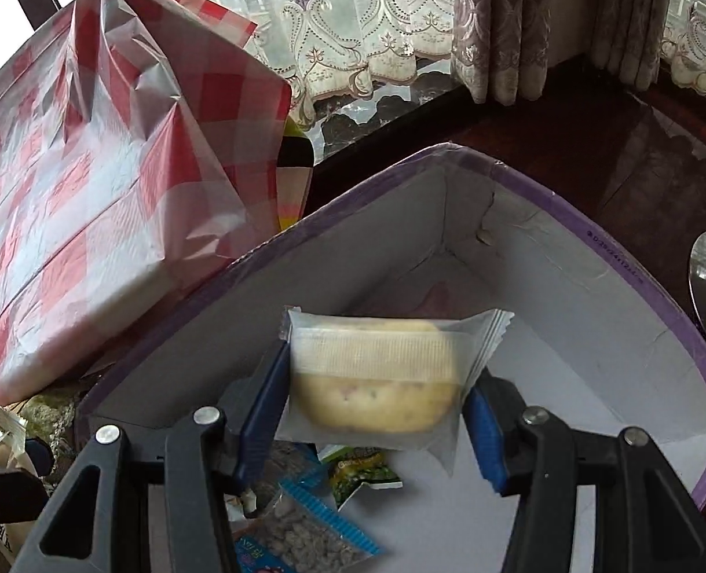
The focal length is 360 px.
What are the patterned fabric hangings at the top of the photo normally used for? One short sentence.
They cover a window for privacy and to soften the light.
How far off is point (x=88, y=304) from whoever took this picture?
The depth of point (x=88, y=304) is 162 mm.
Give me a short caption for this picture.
Gripper holding a wrapped snack over an open box
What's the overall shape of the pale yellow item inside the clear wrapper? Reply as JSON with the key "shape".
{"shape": "rounded oval"}
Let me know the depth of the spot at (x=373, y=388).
Looking through the camera, the spot at (x=373, y=388) is about 98 mm away.
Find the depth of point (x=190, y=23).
The camera's distance to point (x=190, y=23) comes out to 254 mm.
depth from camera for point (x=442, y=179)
Relative to the camera, point (x=442, y=179) sits at a depth of 207 mm.
